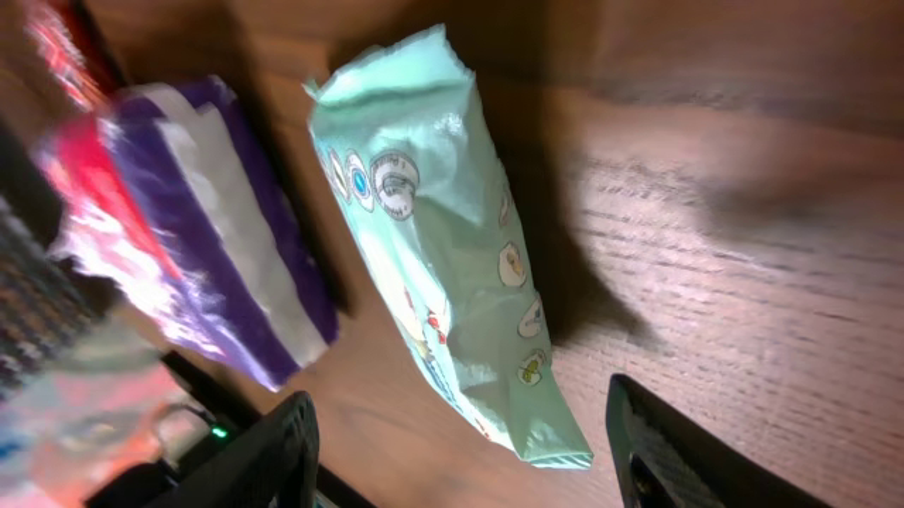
Which gripper-frame move puts the fingers right at the teal packet? 7mm left, 48mm up and 22mm forward
